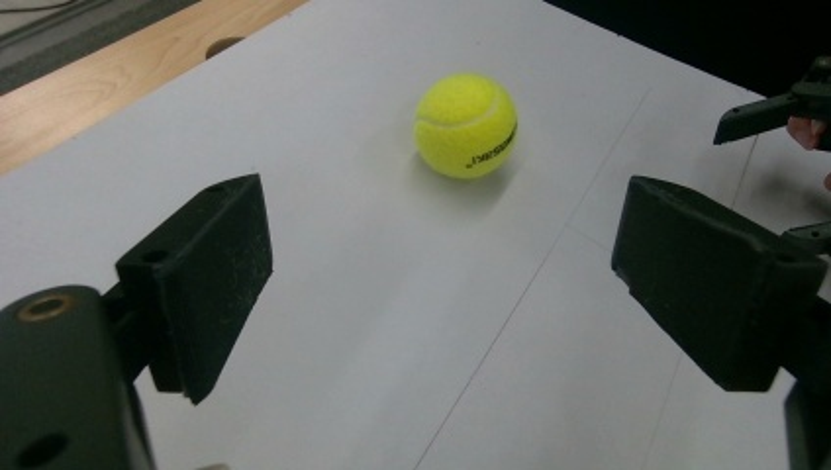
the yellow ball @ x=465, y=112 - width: 62 millimeters
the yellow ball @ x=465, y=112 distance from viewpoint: 247 millimeters
